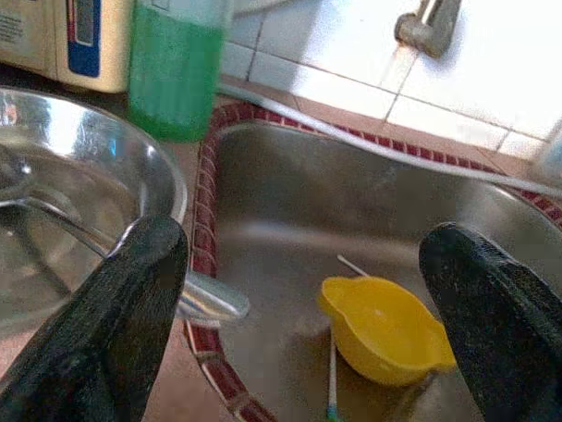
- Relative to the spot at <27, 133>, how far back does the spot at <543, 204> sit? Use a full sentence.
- The front-to-back separation from the spot at <27, 133> back to the spot at <543, 204> is 24.3 cm.
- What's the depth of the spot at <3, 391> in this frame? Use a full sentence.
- The spot at <3, 391> appears at a camera distance of 5.1 cm.
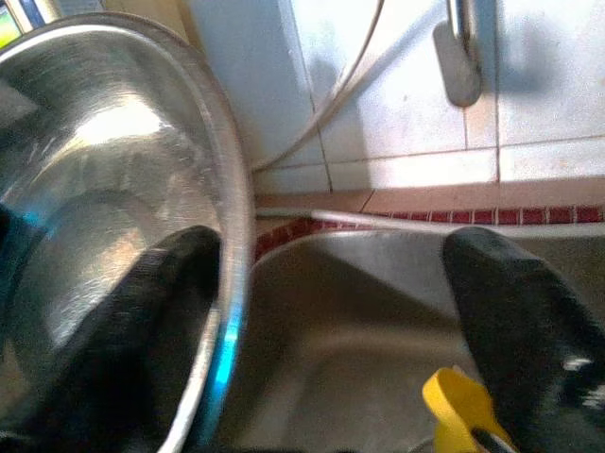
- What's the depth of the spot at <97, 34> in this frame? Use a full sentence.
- The spot at <97, 34> appears at a camera distance of 11.7 cm.
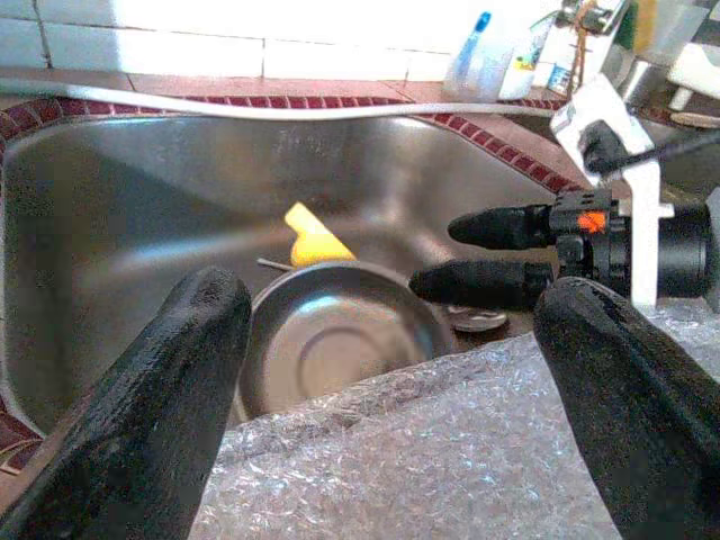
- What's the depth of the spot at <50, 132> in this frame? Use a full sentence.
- The spot at <50, 132> appears at a camera distance of 31.8 cm.
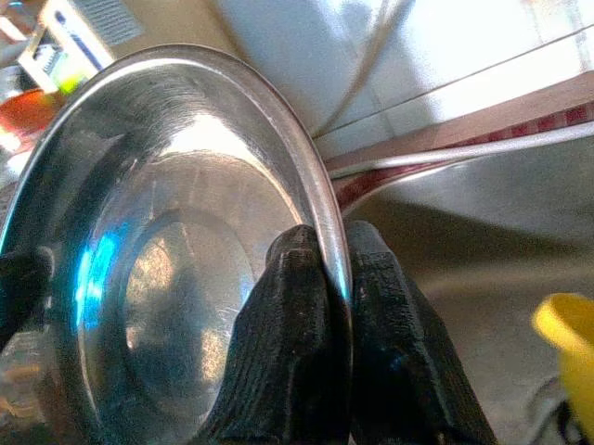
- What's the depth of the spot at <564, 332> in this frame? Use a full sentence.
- The spot at <564, 332> appears at a camera distance of 23.1 cm.
